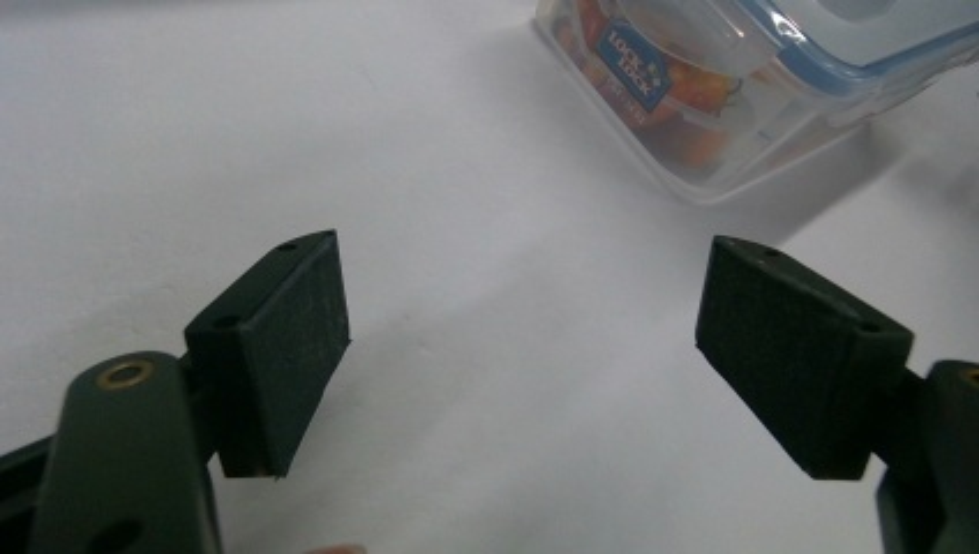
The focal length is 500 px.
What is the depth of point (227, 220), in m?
0.130
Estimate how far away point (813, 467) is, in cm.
7.9
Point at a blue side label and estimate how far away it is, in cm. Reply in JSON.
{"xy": [633, 58], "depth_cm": 17.9}
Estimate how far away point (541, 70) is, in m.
0.206
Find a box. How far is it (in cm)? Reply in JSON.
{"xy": [733, 81], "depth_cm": 15.3}
